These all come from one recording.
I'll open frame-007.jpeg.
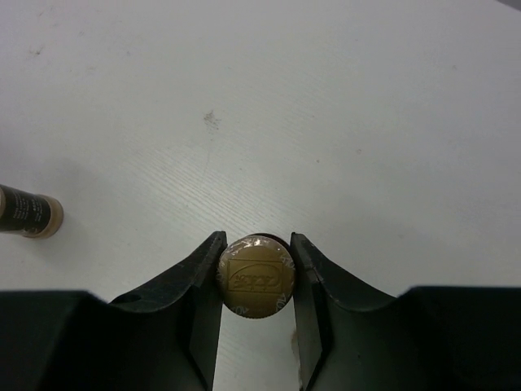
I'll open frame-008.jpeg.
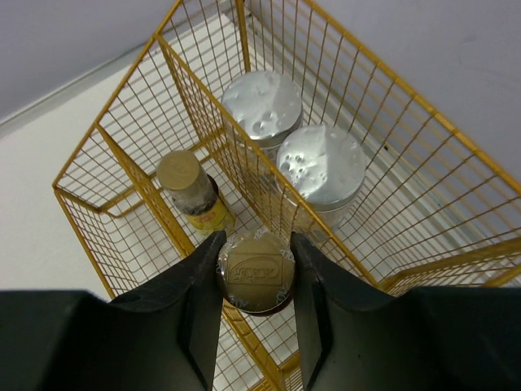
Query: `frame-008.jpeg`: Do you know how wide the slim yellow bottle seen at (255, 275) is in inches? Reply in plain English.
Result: The slim yellow bottle seen at (255, 275): about 1.0 inches.
